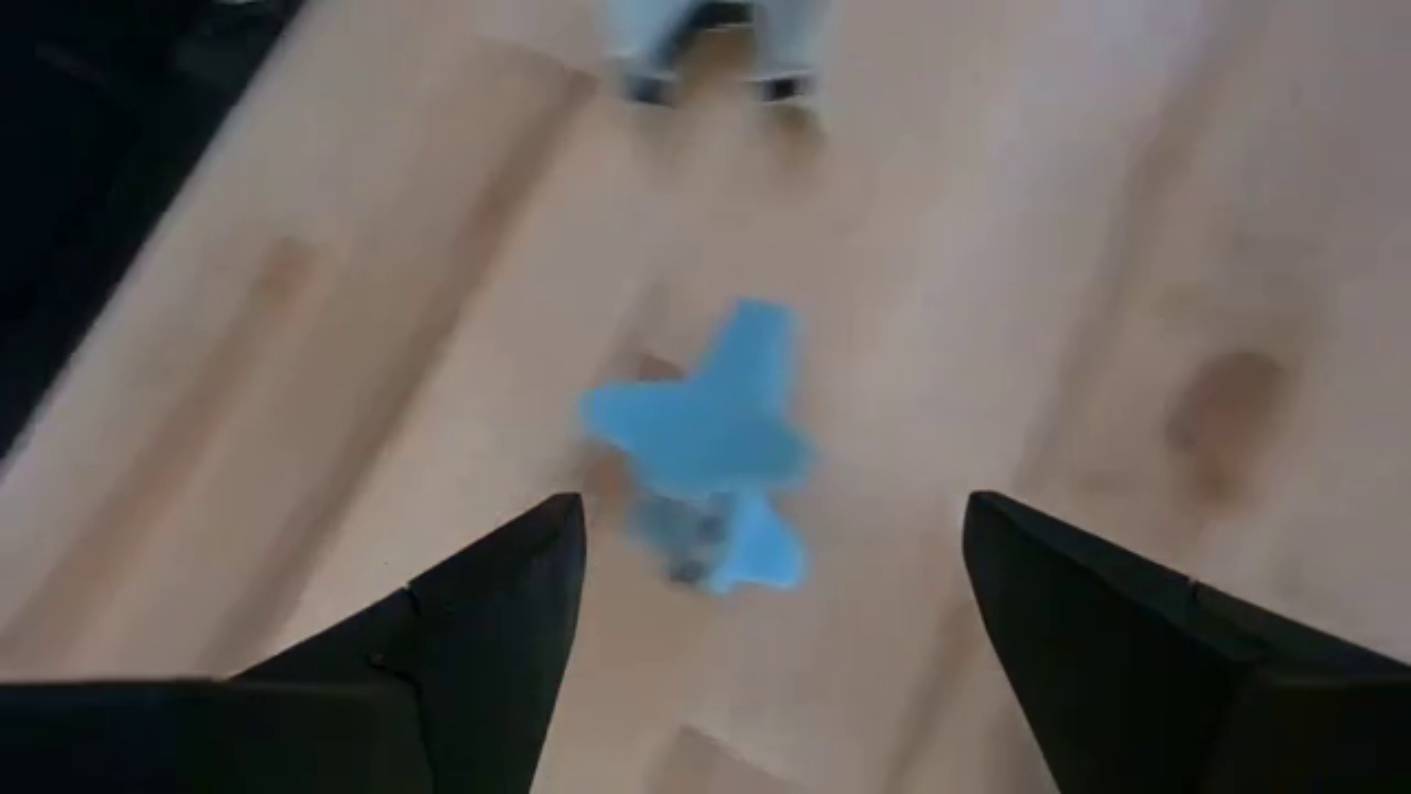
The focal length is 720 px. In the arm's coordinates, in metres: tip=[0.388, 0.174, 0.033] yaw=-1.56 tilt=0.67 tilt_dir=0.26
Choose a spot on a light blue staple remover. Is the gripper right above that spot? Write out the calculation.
Light blue staple remover: pixel (702, 462)
Spot straight below the gripper: (807, 540)
Offset right in the image ≈ -0.013 m
Offset up in the image ≈ 0.008 m
Image right, in the arm's axes = (cos(yaw), sin(yaw)) = (cos(-1.56), sin(-1.56)) = (0.011, -1.000)
Image up, in the arm's axes = (-sin(yaw), cos(yaw)) = (1.000, 0.011)
Move = offset right × image right + offset up × image up = -0.013 × (0.011, -1.000) + 0.008 × (1.000, 0.011) = (0.008, 0.013) m
New position = tip + move = (0.388, 0.174) + (0.008, 0.013) = (0.396, 0.187) m
Length of the move = √(0.008² + 0.013²) = 0.015 m
Lined up (within 0.02 m)? 0.015 < 0.02, so yes
